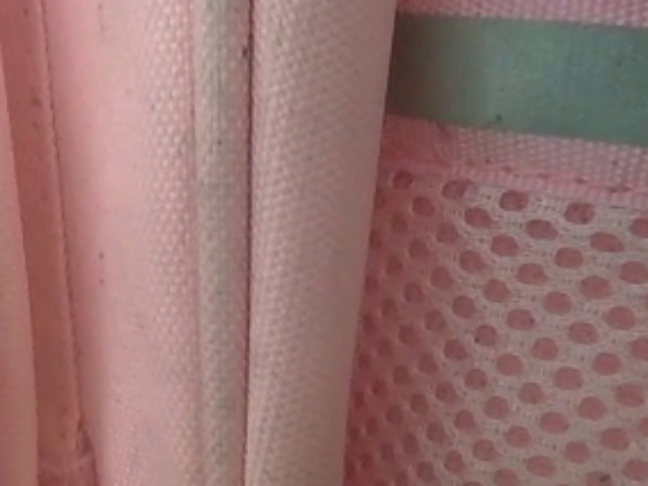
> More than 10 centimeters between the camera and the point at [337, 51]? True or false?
false
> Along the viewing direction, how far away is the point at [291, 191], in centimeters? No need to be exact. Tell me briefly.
That's 8 centimeters.
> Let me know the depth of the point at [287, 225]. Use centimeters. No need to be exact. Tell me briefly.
Close to 8 centimeters.
